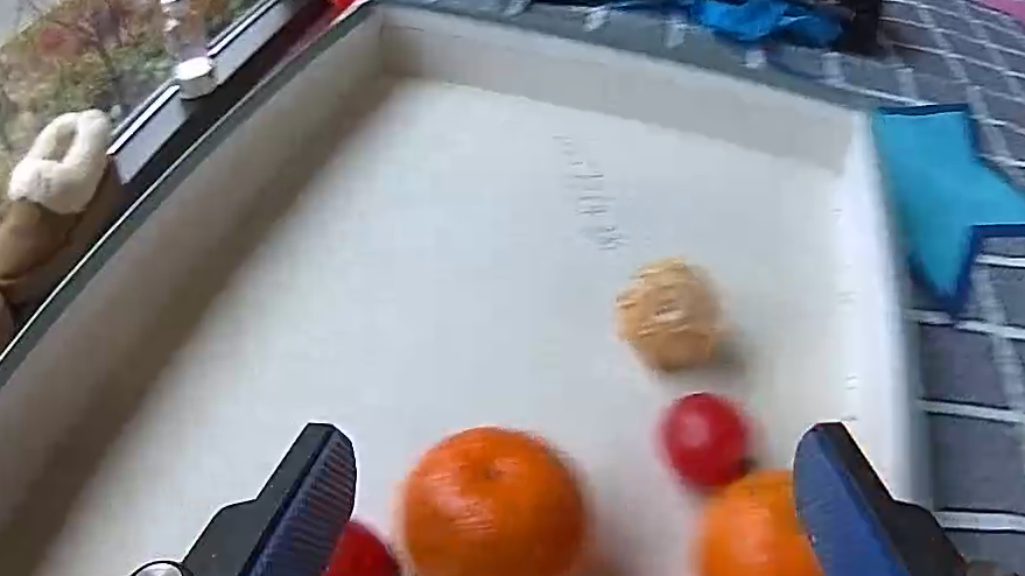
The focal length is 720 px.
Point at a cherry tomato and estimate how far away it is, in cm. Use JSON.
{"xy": [703, 429], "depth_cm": 15.8}
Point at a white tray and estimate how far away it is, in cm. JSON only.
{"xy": [399, 250], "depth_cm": 21.8}
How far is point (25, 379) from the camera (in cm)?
13.5
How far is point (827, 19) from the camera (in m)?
0.354
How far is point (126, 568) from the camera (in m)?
0.132
